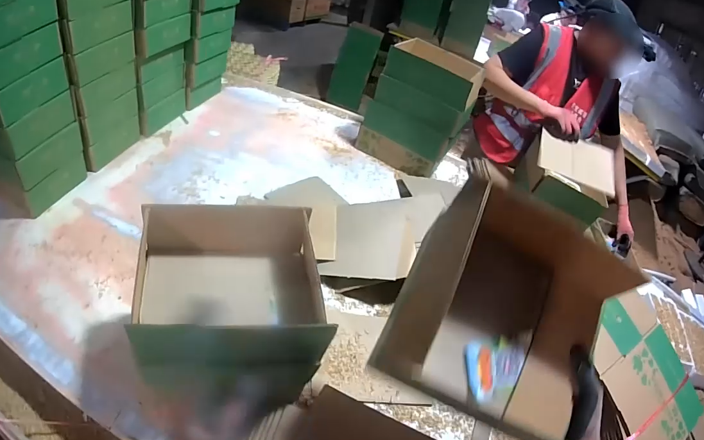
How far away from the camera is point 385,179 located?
3.815ft

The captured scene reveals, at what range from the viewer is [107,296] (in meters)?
0.646

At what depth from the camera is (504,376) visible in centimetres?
37.9

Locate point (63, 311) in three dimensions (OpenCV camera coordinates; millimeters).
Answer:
(-545, 167, 589)

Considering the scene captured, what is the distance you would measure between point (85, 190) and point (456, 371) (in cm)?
92.6

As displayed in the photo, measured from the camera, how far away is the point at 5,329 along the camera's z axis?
509 millimetres

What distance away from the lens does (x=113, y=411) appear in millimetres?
492

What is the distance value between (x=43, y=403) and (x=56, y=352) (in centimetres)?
17.6

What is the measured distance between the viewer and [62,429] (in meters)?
0.532

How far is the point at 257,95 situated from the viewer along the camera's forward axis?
135.7cm

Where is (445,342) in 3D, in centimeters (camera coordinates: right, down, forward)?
(9.8, 12.0, 37.9)

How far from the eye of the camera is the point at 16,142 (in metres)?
0.589

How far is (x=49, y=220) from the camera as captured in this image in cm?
73.3

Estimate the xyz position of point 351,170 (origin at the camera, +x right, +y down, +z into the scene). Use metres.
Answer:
(0.002, -0.144, 1.152)

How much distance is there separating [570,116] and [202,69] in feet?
3.660

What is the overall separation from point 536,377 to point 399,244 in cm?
48.1
